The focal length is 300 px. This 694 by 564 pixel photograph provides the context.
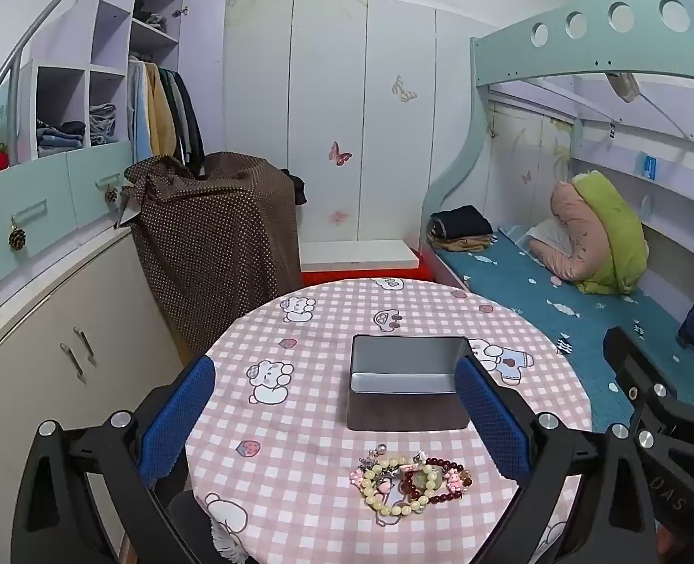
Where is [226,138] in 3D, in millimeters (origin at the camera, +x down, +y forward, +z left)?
(-761, 1376, 639)

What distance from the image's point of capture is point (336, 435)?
302 millimetres

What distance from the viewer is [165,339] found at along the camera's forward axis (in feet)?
3.351

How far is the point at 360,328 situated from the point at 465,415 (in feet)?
0.759

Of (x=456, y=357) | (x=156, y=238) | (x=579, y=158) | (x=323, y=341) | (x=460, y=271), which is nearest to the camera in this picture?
(x=456, y=357)

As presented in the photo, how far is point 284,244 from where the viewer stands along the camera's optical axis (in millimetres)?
1131

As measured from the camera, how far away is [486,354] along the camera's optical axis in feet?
1.372

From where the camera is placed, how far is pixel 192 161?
120.6 centimetres

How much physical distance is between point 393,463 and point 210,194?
0.858 metres

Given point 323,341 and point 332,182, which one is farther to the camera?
point 332,182

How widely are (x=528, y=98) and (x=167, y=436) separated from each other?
81.97 inches

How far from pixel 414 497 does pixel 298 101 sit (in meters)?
1.615

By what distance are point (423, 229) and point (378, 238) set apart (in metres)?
0.275

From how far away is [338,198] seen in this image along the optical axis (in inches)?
63.37

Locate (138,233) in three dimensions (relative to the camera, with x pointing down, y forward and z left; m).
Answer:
(-0.157, 0.827, 0.698)

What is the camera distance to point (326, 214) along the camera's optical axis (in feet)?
5.398

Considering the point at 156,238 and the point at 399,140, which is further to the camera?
the point at 399,140

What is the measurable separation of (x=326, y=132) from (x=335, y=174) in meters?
0.234

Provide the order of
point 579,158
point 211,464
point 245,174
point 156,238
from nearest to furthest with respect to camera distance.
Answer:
1. point 211,464
2. point 156,238
3. point 245,174
4. point 579,158

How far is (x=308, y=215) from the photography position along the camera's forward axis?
1.637m

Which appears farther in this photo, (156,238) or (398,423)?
(156,238)

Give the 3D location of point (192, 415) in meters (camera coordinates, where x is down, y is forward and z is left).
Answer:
(0.046, 0.086, 0.052)

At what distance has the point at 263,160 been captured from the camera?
1.138 meters
